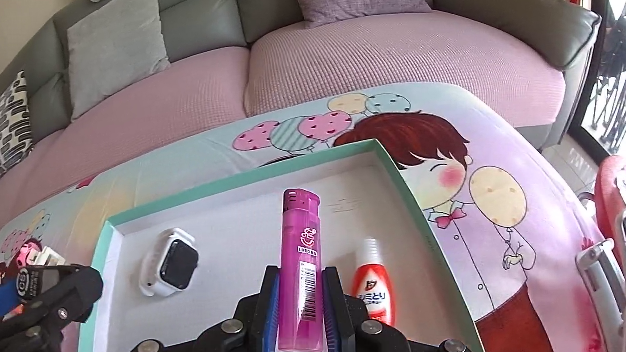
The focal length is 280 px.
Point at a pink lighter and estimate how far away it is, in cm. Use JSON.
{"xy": [301, 281], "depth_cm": 11.1}
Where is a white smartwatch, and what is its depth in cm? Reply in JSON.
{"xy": [170, 265], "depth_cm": 19.4}
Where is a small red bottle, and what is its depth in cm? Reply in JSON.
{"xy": [371, 285], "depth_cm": 16.3}
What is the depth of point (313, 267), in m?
0.116
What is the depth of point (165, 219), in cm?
25.8
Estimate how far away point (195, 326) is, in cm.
18.7
